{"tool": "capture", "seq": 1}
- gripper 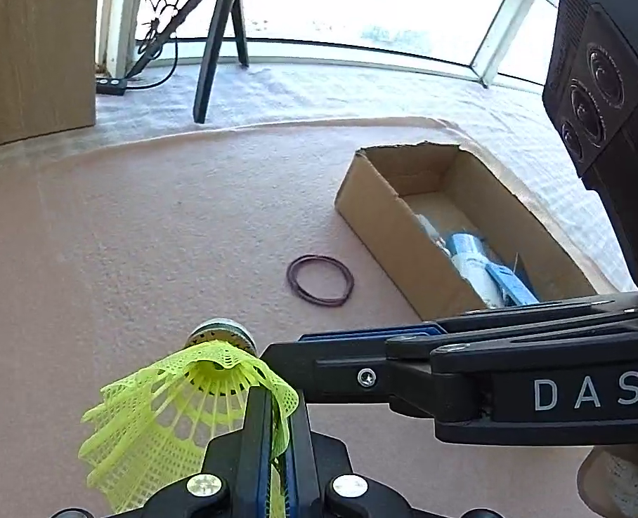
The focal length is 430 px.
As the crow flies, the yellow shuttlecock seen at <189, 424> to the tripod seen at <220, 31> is 417 mm.
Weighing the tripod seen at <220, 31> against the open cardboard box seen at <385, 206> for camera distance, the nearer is the open cardboard box.
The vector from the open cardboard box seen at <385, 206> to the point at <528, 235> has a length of 178 mm.
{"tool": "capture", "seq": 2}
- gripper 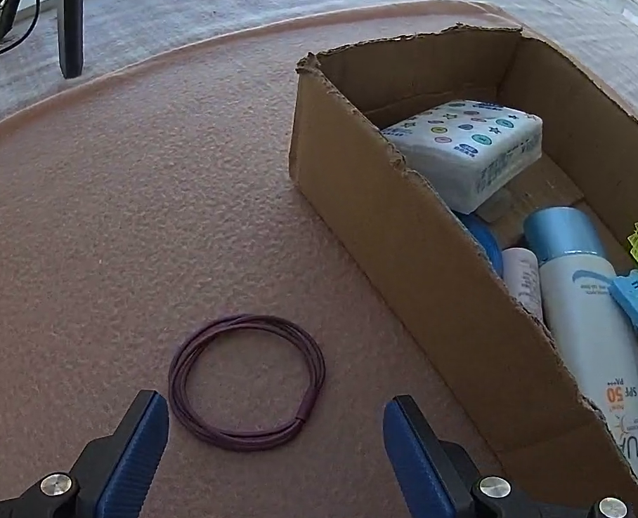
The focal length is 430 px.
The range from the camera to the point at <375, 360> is 156 mm.
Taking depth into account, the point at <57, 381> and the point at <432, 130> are 176 mm apart.
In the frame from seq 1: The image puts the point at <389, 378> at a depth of 102 mm.
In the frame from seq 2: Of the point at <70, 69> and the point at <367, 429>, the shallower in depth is the point at <367, 429>.
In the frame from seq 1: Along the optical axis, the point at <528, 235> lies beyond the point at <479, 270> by 56 mm.
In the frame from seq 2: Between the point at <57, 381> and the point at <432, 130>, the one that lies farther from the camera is the point at <432, 130>.
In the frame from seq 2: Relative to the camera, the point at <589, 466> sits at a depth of 102 mm.
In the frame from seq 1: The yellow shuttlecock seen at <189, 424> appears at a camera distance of 127 mm.
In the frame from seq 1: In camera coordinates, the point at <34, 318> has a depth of 227 mm.
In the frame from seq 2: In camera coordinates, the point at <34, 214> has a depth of 168 mm.
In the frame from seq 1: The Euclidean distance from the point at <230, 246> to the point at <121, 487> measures 223 mm.
